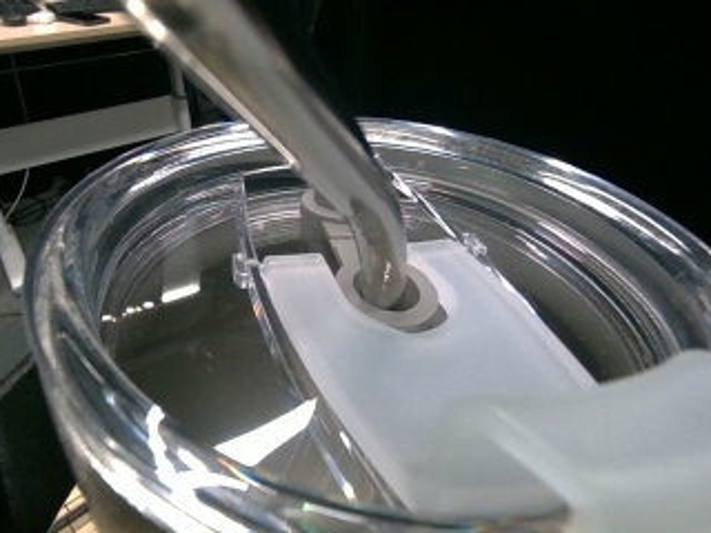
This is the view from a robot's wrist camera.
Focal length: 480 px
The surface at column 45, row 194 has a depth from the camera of 1.845 m.
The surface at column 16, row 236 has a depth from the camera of 1.688 m.
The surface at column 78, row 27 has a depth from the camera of 1.222 m.
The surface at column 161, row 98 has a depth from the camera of 1.829 m.
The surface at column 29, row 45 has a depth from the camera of 1.150 m.
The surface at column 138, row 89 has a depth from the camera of 1.775 m.
